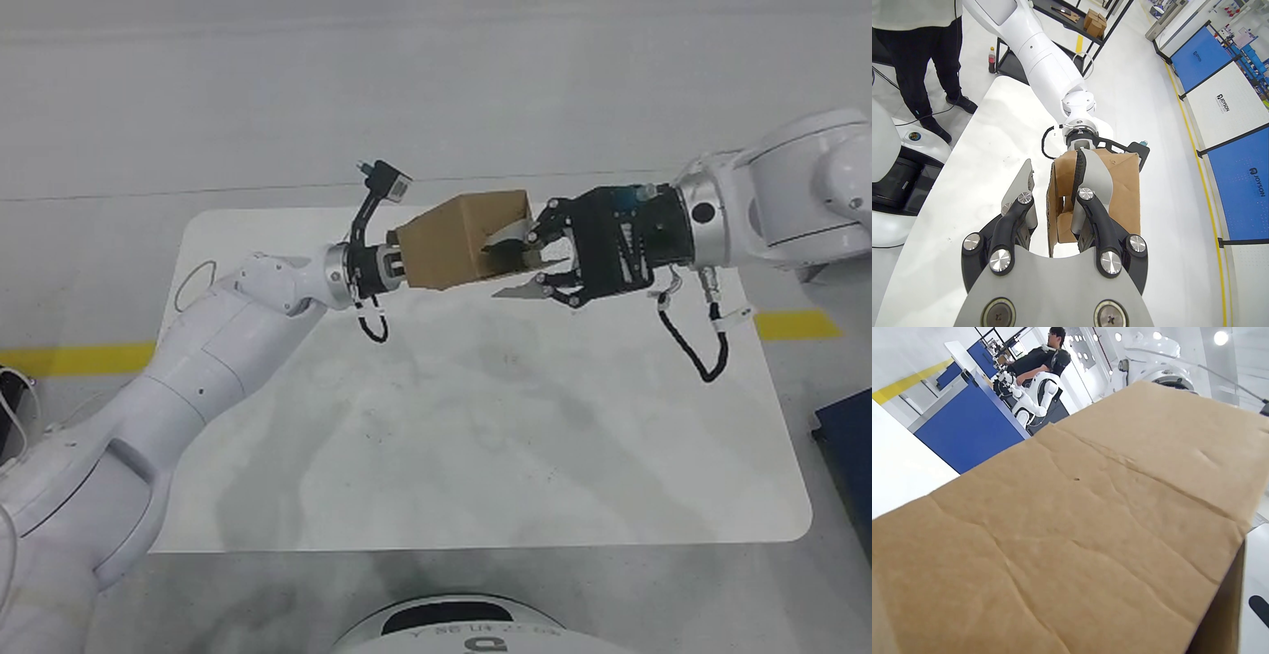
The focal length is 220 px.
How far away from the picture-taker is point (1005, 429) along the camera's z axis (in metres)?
1.06

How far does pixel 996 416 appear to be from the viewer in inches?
39.50

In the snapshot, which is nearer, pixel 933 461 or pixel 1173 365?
pixel 1173 365

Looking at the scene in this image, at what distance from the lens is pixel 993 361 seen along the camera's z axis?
2506mm

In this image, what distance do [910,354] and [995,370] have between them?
3.546ft

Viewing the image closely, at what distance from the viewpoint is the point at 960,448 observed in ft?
3.40

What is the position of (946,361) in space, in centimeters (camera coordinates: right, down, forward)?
(-214.7, -224.9, 342.8)

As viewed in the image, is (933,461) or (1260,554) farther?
(933,461)

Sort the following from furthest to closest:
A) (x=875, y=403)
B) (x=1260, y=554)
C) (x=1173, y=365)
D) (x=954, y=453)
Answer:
1. (x=954, y=453)
2. (x=875, y=403)
3. (x=1260, y=554)
4. (x=1173, y=365)

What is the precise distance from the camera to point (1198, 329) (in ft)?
18.72

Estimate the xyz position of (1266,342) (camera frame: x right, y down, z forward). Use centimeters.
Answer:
(493.2, -371.6, 520.1)

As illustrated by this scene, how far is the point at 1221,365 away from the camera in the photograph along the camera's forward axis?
245.96 inches

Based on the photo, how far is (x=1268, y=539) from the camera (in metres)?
0.39

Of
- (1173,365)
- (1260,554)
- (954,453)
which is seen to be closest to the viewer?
(1173,365)

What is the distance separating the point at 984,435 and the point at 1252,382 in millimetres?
7949

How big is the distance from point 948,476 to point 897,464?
0.14m

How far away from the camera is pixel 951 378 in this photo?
2.57m

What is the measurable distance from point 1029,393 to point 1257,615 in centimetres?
239.1

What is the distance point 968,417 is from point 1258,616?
1.13 metres

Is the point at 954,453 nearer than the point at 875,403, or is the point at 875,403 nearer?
the point at 875,403

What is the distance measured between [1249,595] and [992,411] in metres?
1.06

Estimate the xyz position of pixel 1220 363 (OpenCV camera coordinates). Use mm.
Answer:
(4353, -3685, 6234)

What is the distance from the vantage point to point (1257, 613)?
32.1 cm
